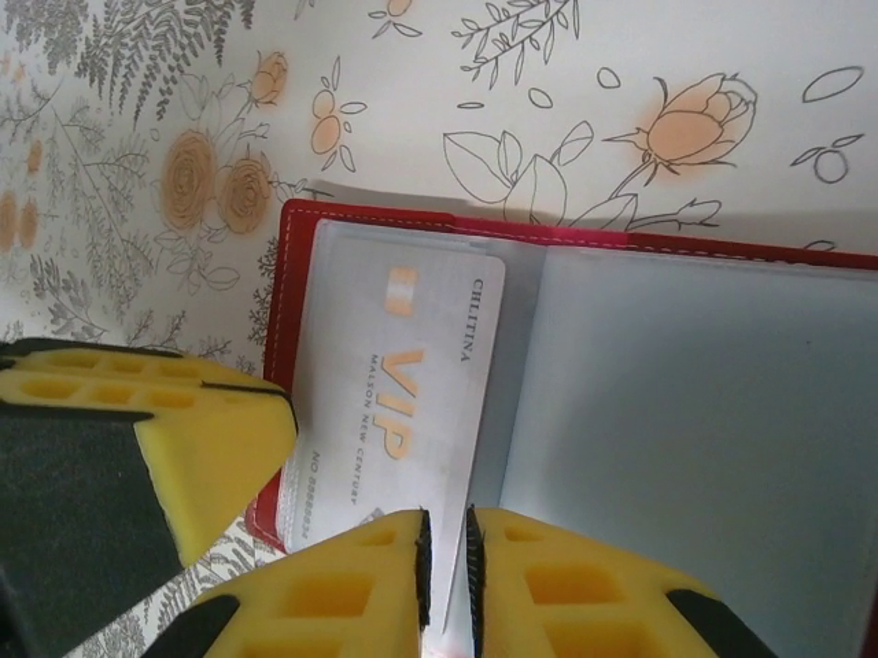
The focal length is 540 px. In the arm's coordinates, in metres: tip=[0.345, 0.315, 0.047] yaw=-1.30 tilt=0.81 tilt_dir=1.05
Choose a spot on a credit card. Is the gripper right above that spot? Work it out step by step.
Credit card: at (399, 355)
Going straight down, the gripper lands at: (509, 509)
Offset right in the picture ≈ -0.027 m
Offset up in the picture ≈ 0.032 m
Picture right, in the arm's axes = (cos(yaw), sin(yaw)) = (cos(-1.30), sin(-1.30)) = (0.267, -0.964)
Picture up, in the arm's axes = (-sin(yaw), cos(yaw)) = (0.964, 0.267)
Move = offset right × picture right + offset up × picture up = -0.027 × (0.267, -0.964) + 0.032 × (0.964, 0.267) = (0.024, 0.035) m
Target = tip + move = (0.345, 0.315) + (0.024, 0.035) = (0.369, 0.350) m
Distance to move = √(0.024² + 0.035²) = 0.042 m
Lined up (within 0.02 m)? 0.042 ≥ 0.02, so no
